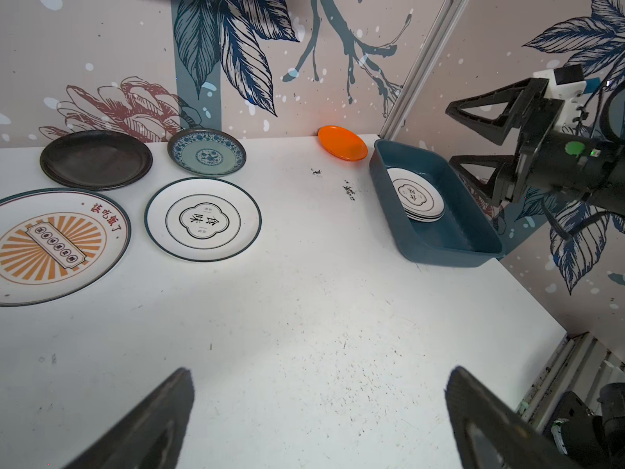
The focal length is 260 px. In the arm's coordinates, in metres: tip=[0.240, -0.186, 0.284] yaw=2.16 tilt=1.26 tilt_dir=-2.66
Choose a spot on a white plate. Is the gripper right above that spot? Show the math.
White plate: pixel (203, 219)
Going straight down, the gripper lands at: (238, 466)
Offset right in the image ≈ -0.121 m
Offset up in the image ≈ 0.306 m
Image right, in the arm's axes = (cos(yaw), sin(yaw)) = (cos(2.16), sin(2.16)) = (-0.556, 0.831)
Image up, in the arm's axes = (-sin(yaw), cos(yaw)) = (-0.831, -0.556)
Move = offset right × image right + offset up × image up = -0.121 × (-0.556, 0.831) + 0.306 × (-0.831, -0.556) = (-0.187, -0.271) m
New position = tip + move = (0.240, -0.186) + (-0.187, -0.271) = (0.053, -0.457) m
Distance to move = √((-0.187)² + (-0.271)²) = 0.329 m
Lined up (within 0.02 m)? 0.329 ≥ 0.02, so no
